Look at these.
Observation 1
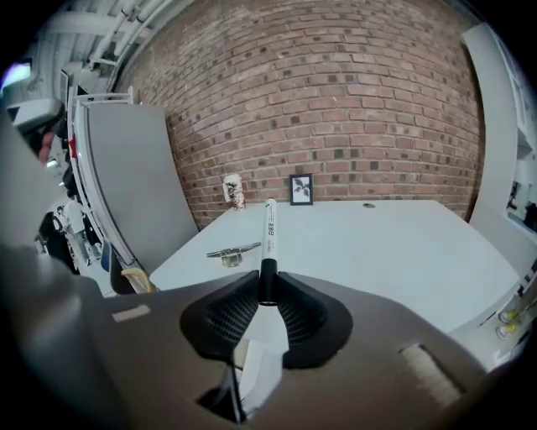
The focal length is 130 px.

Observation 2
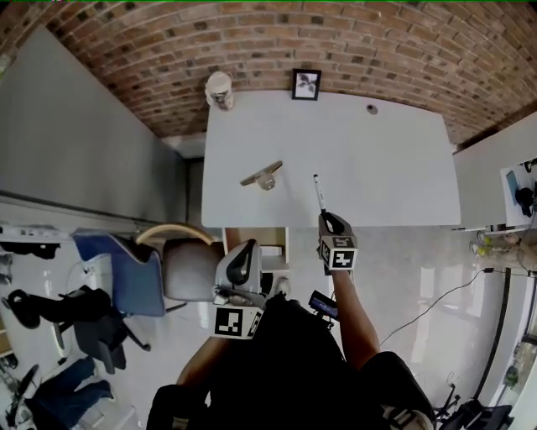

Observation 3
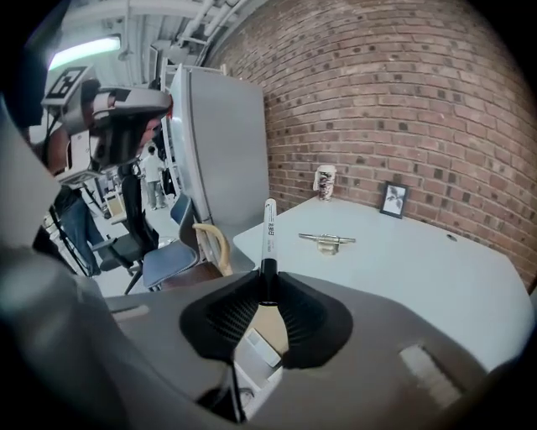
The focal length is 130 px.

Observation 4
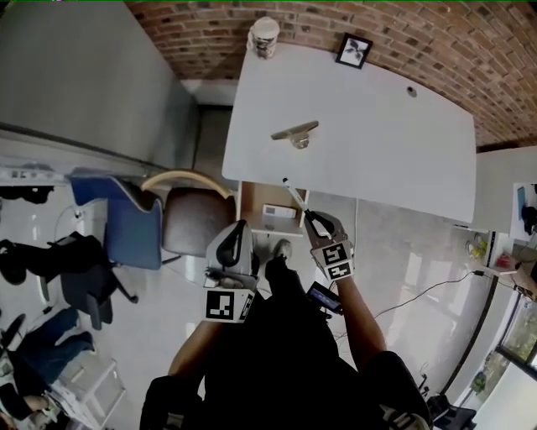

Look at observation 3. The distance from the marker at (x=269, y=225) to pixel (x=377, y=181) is 629 millimetres.
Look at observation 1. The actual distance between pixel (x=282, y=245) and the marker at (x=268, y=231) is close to 240 millimetres.
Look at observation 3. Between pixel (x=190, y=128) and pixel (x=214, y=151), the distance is 164 millimetres.
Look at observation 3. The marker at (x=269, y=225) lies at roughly 145 millimetres from the camera.
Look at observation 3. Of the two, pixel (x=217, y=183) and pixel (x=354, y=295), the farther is pixel (x=217, y=183).
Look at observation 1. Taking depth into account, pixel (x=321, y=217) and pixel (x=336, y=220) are 58 millimetres apart.
